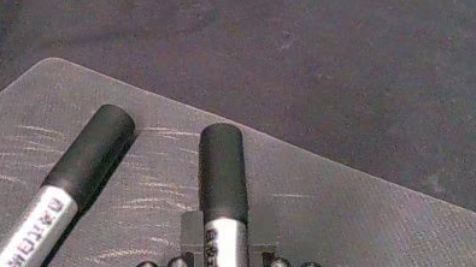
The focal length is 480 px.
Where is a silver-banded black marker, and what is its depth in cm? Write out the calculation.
Pixel: (83, 168)
Endpoints: (11, 233), (44, 258)
Size in the image = sqrt((44 - 11)^2 + (258 - 233)^2) = 41 px
True size: about 1.5 cm
Depth = focal length * true size / size in the image = 480 * 1.5 / 41 = 17.6 cm
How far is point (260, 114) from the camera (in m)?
0.23
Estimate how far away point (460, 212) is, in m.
0.20
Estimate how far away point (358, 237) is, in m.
0.19
